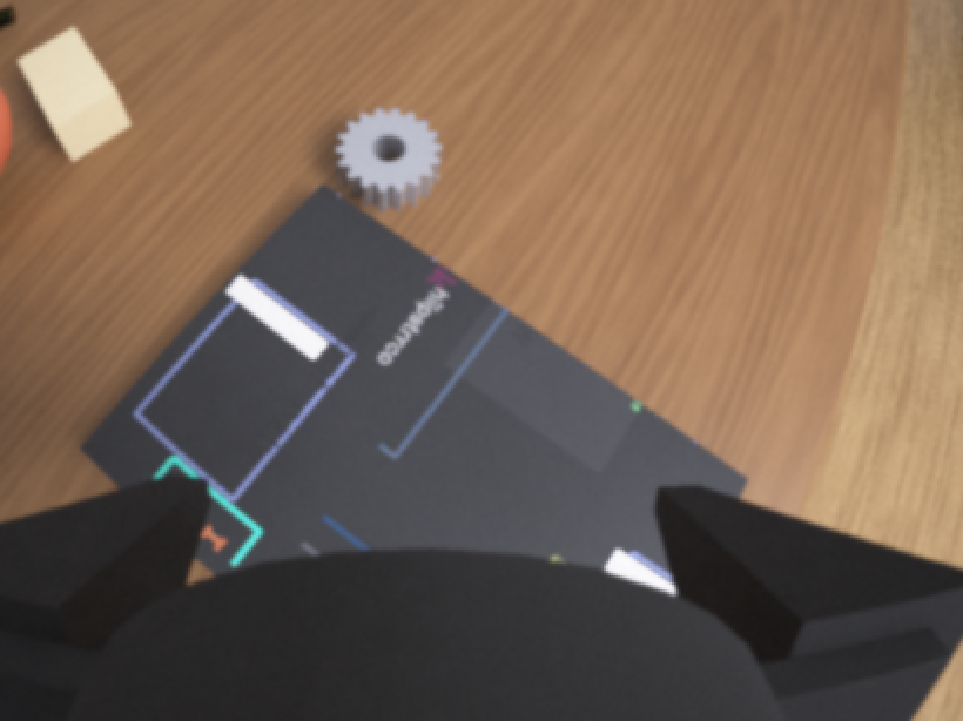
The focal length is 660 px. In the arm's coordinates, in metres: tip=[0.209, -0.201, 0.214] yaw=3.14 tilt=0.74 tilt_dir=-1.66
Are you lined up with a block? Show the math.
Block: pixel (73, 92)
Where the gripper would land, going straight down: (404, 542)
Offset right in the image ≈ -0.156 m
Offset up in the image ≈ 0.175 m
Image right, in the arm's axes = (cos(yaw), sin(yaw)) = (cos(3.14), sin(3.14)) = (-1.000, 0.002)
Image up, in the arm's axes = (-sin(yaw), cos(yaw)) = (-0.002, -1.000)
Move = offset right × image right + offset up × image up = -0.156 × (-1.000, 0.002) + 0.175 × (-0.002, -1.000) = (0.156, -0.175) m
New position = tip + move = (0.209, -0.201) + (0.156, -0.175) = (0.365, -0.376) m
Distance to move = √(0.156² + (-0.175)²) = 0.234 m
Lined up (within 0.02 m)? 0.234 ≥ 0.02, so no
